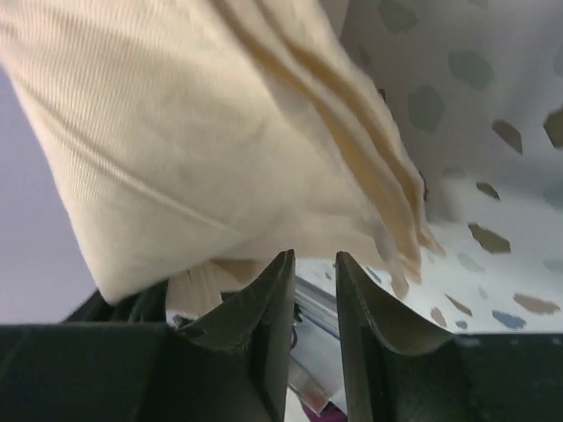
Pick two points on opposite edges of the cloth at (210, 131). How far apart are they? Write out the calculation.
Real span ≈ 12.3 cm
Endpoints: (43, 149), (388, 113)
Span in the image = √((388 − 43)² + (149 − 113)²) = 347 px
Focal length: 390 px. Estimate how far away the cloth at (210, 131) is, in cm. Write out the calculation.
Distance from the camera = focal length × real span / span in the image = 390 × 12.3 / 347 = 13.8 cm
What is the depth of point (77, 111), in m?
0.127
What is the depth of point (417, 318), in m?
0.084
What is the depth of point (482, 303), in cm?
20.4
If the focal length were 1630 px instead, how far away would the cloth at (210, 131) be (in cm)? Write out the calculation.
Distance from the camera = focal length × real span / span in the image = 1630 × 12.3 / 347 = 57.8 cm
